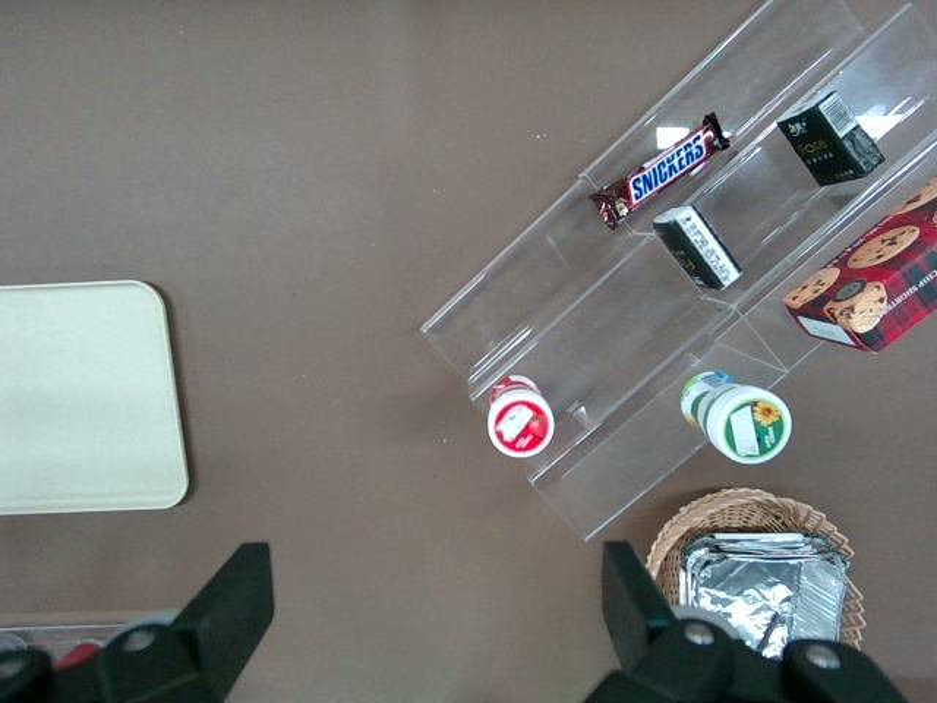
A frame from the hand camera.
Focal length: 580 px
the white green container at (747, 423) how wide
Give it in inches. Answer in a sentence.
The physical width of the white green container at (747, 423) comes out to 1.9 in.
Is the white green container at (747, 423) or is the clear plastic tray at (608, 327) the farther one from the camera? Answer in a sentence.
Between the white green container at (747, 423) and the clear plastic tray at (608, 327), the one lying at greater depth is the clear plastic tray.
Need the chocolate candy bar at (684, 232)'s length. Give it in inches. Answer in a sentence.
Judging from the image, the chocolate candy bar at (684, 232) is about 2.8 in long.
